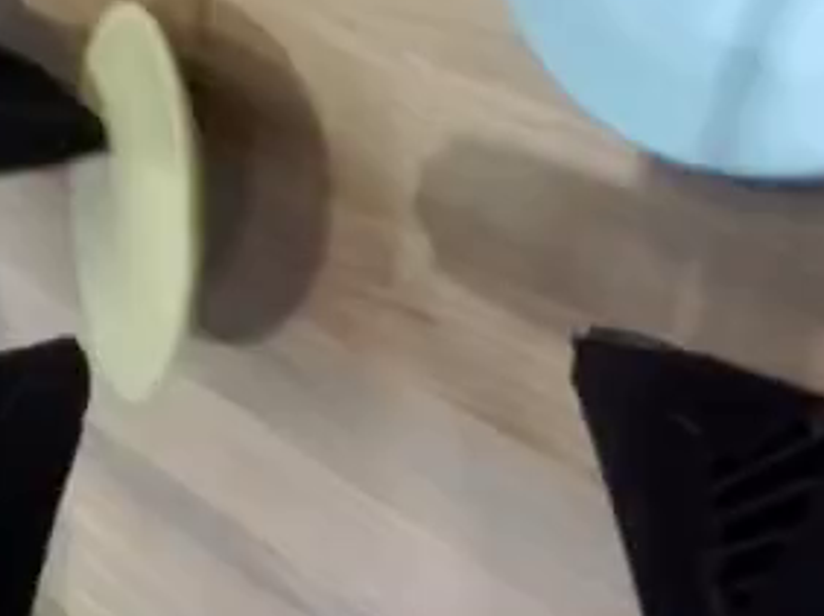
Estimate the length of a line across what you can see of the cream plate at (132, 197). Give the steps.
Actual span ≈ 11.3 cm
Opposite edges: (137, 4), (137, 401)
Span in pixels = 401 − 4 = 397 px
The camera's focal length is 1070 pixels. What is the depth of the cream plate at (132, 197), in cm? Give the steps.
Depth = focal length × actual span / span in pixels = 1070 × 11.3 / 397 = 30.5 cm
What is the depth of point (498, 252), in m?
0.275
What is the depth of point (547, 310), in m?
0.271
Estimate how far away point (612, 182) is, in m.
0.250
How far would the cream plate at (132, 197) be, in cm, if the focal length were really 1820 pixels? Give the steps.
Depth = focal length × actual span / span in pixels = 1820 × 11.3 / 397 = 51.8 cm
